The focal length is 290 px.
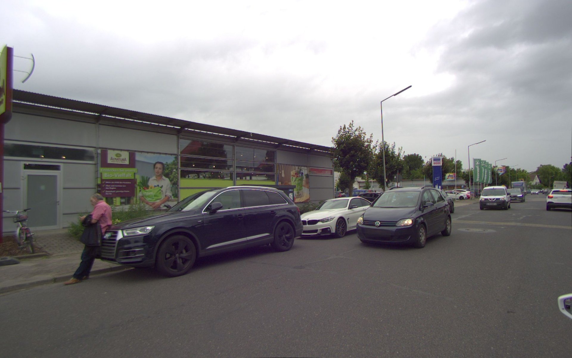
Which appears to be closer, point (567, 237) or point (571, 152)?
point (567, 237)

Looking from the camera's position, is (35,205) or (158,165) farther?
(158,165)

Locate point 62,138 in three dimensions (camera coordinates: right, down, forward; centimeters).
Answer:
(-921, -165, 1195)

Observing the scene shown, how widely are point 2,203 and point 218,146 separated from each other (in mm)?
10234

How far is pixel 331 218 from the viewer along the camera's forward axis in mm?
9870

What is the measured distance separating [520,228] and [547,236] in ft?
6.66

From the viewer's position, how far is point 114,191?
43.6 feet

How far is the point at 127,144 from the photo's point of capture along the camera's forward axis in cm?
1381

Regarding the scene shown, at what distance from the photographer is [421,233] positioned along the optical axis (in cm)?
784

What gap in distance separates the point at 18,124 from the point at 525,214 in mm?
24113

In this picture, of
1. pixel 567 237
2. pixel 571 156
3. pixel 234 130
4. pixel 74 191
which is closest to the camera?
pixel 567 237

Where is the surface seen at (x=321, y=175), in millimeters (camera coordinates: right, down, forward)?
(2955, -473, 25694)

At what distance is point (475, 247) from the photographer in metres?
7.30

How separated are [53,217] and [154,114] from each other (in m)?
5.62

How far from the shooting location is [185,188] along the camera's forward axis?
1596 cm

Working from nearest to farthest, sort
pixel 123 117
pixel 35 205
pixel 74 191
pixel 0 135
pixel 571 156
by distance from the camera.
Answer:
pixel 0 135 < pixel 35 205 < pixel 74 191 < pixel 123 117 < pixel 571 156

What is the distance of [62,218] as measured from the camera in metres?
11.9

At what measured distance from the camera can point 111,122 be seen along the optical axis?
43.8 ft

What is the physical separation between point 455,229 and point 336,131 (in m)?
13.0

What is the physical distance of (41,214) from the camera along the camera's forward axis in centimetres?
1142

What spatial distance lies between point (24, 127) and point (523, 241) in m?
17.0

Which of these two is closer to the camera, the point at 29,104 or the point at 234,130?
the point at 29,104

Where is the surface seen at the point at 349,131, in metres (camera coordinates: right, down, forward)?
(4.53, -3.53, 21.57)
